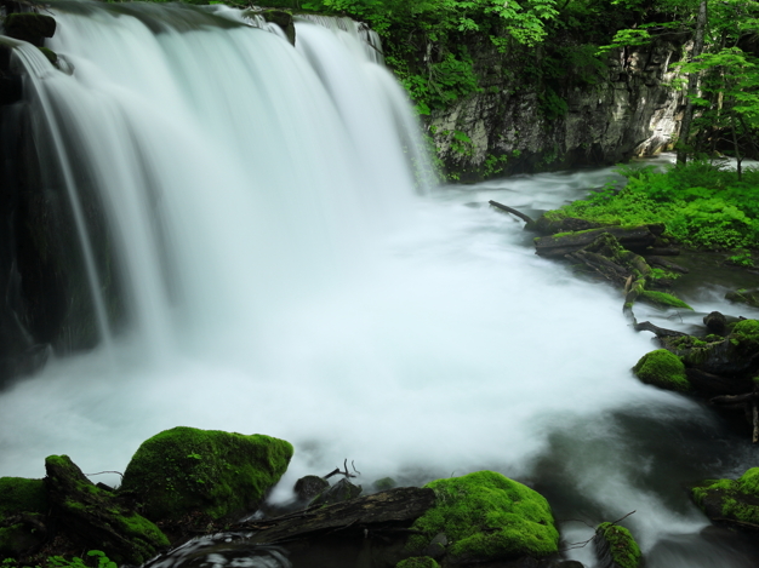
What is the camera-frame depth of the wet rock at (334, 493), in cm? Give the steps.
Edges: (308, 505), (362, 489)
Real span across the line of sight ≈ 39.5 cm
Span in the image = √((362 − 308)² + (505 − 489)²) = 56 px
Focal length ≈ 600 px
Depth = focal length × real span / span in the image = 600 × 39.5 / 56 = 423.2 cm
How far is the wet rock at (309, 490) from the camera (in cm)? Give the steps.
Edges: (297, 498), (326, 479)
Real span across the line of sight ≈ 24.3 cm
Span in the image = √((326 − 297)² + (498 − 479)²) = 35 px
Depth = focal length × real span / span in the image = 600 × 24.3 / 35 = 416.6 cm
